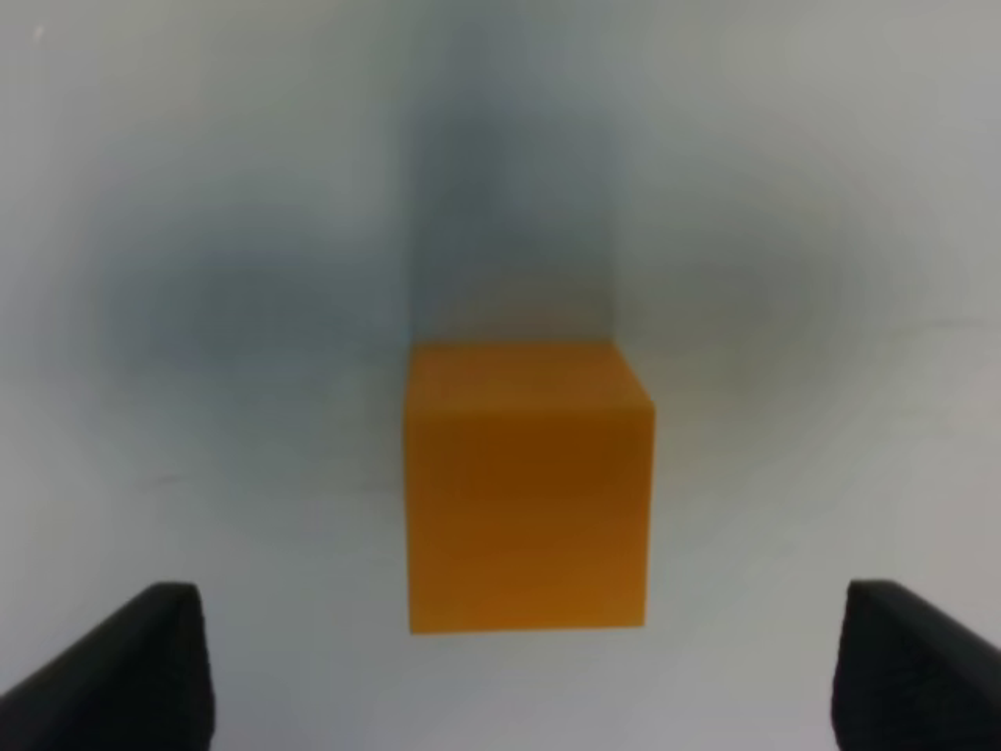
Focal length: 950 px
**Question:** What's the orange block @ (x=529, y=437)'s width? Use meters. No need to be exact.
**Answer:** 0.04 meters

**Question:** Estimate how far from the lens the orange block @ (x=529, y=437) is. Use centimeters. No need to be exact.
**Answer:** 15 centimeters

